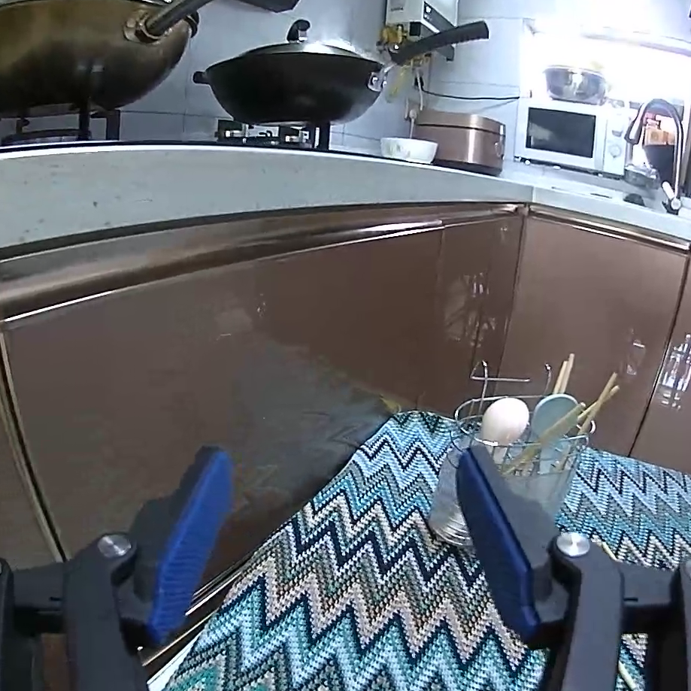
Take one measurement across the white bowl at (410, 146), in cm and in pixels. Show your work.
Actual size ~ 17.2 cm
Edges: (380, 146), (436, 153)
Size in pixels = sqrt((436 - 380)**2 + (153 - 146)**2) = 56 px
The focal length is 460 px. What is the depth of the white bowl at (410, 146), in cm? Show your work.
Distance from the camera = focal length * actual size / size in pixels = 460 * 17.2 / 56 = 141.3 cm
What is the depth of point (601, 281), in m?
1.039
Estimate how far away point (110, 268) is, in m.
0.231
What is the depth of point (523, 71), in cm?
145.2
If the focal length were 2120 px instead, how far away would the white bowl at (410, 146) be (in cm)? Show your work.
Distance from the camera = focal length * actual size / size in pixels = 2120 * 17.2 / 56 = 651.1 cm
